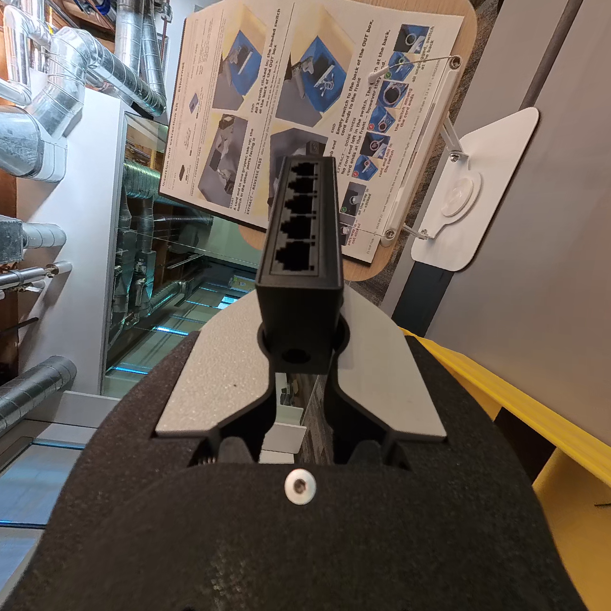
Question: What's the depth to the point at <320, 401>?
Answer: 300.5 centimetres, roughly.

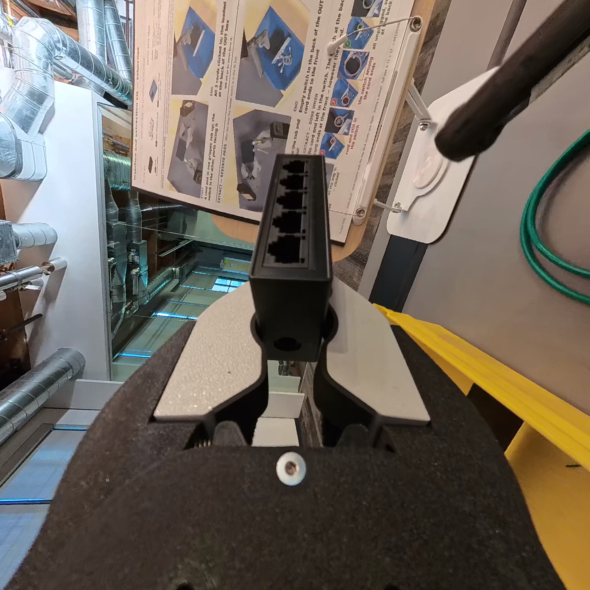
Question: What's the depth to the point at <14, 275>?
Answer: 192.8 centimetres, roughly.

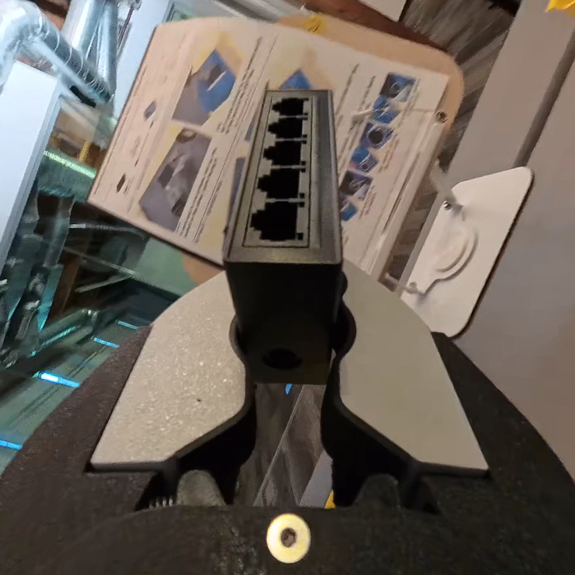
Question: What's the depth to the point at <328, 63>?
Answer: 40.1 centimetres, roughly.

